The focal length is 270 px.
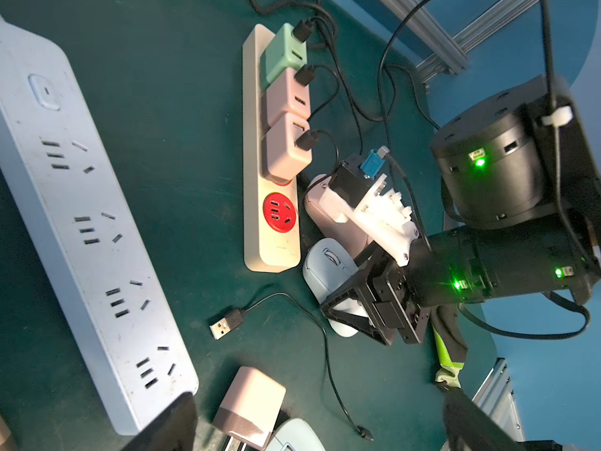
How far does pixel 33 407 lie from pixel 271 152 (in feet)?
0.692

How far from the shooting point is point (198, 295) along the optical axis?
21.9 centimetres

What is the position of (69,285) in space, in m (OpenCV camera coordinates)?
(-0.122, 0.030, 0.151)

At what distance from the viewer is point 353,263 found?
11.27 inches

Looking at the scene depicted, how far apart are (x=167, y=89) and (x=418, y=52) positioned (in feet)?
1.974

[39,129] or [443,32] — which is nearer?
[39,129]

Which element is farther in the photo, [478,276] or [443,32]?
[443,32]

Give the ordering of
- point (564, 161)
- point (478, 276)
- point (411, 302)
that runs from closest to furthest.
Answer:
point (564, 161)
point (478, 276)
point (411, 302)

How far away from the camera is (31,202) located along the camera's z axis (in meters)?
0.152

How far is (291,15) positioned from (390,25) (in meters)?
0.261

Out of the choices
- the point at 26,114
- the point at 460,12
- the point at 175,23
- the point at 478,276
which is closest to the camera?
the point at 26,114

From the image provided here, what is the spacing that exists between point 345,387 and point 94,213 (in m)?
0.271

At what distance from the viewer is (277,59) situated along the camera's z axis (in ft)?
0.808

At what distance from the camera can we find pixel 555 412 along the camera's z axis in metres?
0.538

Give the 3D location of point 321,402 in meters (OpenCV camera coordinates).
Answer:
(0.022, 0.169, 0.264)

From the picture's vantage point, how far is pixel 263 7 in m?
0.348

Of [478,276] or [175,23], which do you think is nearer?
[478,276]

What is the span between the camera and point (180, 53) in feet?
0.860

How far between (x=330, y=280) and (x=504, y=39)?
25.77 inches

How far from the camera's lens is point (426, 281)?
21.0 cm

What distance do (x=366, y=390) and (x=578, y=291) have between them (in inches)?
9.16

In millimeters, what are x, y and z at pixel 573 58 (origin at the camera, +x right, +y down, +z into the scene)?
(521, -298, 493)

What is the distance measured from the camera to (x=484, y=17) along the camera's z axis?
1.838 ft
